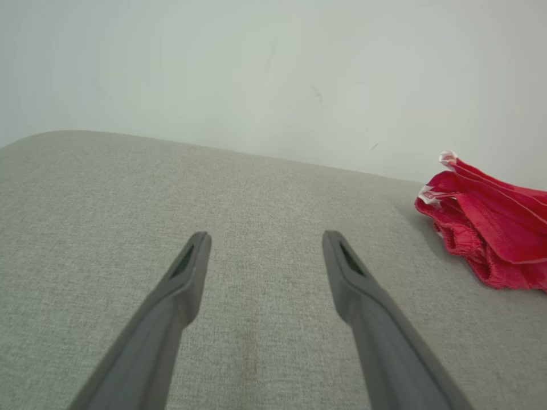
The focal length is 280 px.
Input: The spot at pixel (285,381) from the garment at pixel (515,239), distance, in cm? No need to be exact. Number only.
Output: 23
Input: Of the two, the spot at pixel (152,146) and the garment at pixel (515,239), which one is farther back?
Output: spot at pixel (152,146)
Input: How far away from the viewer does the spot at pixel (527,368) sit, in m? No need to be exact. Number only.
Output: 0.20
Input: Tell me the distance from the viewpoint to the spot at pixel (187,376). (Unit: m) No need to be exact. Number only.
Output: 0.15
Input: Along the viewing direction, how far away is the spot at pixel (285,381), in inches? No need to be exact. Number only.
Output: 6
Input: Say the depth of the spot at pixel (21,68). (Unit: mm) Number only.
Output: 478
